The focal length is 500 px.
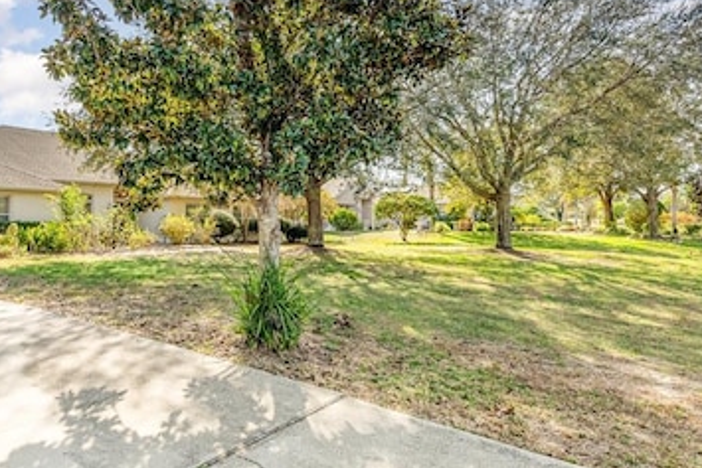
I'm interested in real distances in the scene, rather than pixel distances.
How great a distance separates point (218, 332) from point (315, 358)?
4.88ft

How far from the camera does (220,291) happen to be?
9.43 metres

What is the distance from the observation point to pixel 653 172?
73.7 ft

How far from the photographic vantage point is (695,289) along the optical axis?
40.0 ft

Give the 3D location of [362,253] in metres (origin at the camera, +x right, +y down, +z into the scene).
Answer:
(0.25, 0.66, 18.27)

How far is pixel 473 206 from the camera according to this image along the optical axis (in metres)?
35.7

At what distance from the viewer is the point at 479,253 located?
19174 millimetres

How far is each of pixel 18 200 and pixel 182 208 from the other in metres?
7.85

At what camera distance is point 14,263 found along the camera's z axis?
12.6 meters

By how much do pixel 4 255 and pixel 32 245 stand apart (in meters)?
1.21

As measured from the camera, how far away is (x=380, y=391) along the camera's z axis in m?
4.80

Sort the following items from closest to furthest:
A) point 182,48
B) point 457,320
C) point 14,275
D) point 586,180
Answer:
point 182,48, point 457,320, point 14,275, point 586,180

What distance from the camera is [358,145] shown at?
5946mm

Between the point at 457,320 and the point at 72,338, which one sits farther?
the point at 457,320

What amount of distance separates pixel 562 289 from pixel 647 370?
5654mm

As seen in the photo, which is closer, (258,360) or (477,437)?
(477,437)

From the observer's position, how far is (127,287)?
371 inches

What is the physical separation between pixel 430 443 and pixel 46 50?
6105 millimetres

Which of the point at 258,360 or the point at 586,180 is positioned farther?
the point at 586,180

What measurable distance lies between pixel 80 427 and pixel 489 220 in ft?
124

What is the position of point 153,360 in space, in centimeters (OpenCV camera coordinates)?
(-217, 137, 526)

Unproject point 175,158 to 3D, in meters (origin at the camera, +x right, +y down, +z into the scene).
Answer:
(-2.09, -0.89, 5.61)

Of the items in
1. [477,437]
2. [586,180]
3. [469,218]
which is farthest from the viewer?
[469,218]
